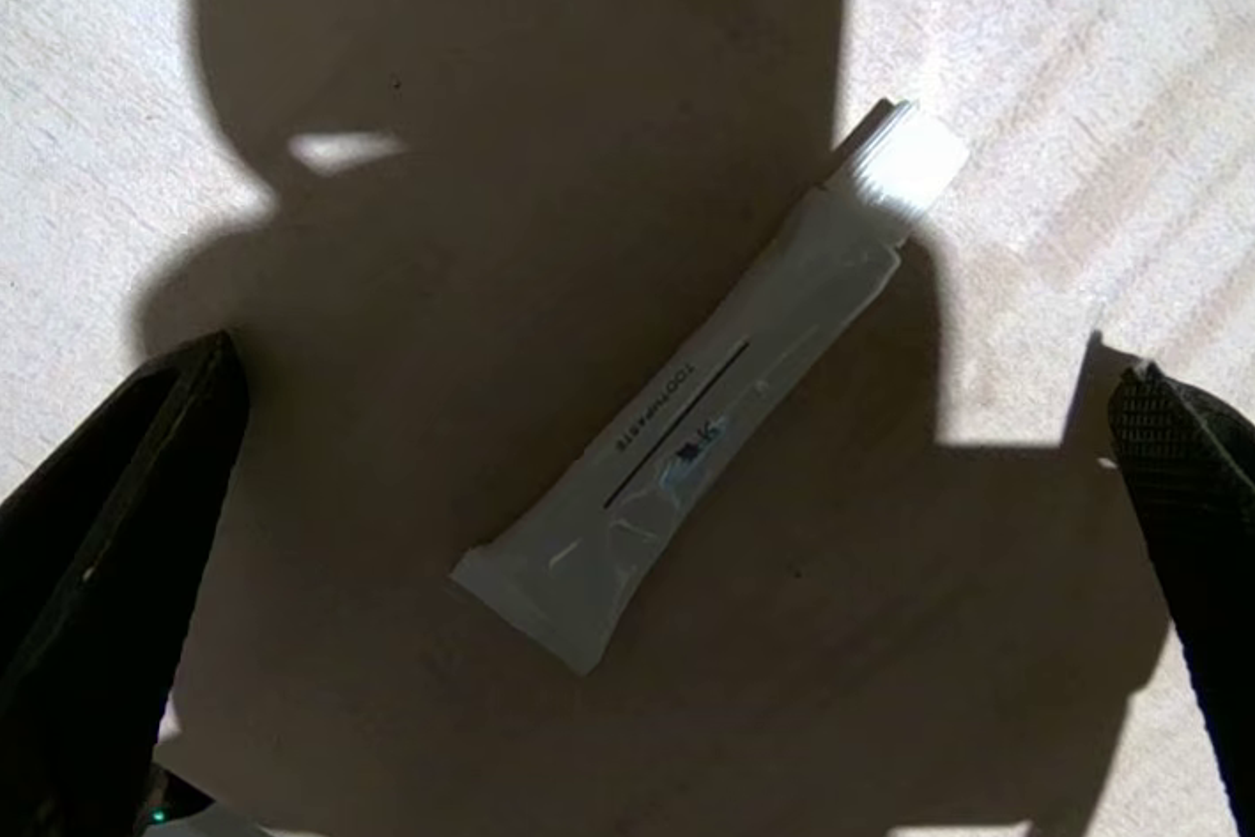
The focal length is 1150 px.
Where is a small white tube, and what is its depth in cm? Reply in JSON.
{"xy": [556, 574], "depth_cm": 13.3}
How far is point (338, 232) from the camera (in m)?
0.12
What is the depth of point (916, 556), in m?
0.14
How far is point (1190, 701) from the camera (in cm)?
15.0
